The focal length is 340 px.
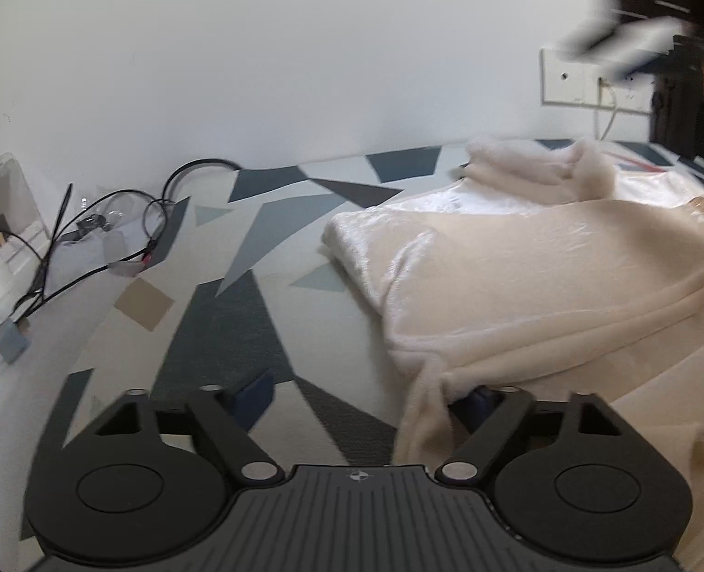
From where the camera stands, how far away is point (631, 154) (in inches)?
15.53

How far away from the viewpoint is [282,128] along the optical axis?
435mm

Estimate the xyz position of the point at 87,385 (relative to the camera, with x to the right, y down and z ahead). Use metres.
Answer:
(-0.198, 0.072, 0.195)

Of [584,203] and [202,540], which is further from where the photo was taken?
[584,203]

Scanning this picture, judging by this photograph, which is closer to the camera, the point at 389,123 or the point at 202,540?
the point at 202,540

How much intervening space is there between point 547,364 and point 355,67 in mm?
420

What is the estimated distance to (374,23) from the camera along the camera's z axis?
355 mm

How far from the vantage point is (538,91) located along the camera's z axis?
0.41 metres

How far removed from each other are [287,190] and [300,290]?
192mm

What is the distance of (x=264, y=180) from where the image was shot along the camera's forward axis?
0.44 metres

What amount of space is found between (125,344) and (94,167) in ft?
1.22

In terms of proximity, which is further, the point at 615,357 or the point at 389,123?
the point at 389,123

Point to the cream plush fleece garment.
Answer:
(517, 279)

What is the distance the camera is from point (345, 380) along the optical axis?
185 mm

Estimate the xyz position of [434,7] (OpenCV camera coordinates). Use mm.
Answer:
(108, -373, 341)

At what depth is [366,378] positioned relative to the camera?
18.4cm

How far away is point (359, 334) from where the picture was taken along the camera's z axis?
21.0 centimetres

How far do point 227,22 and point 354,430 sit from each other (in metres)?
0.48
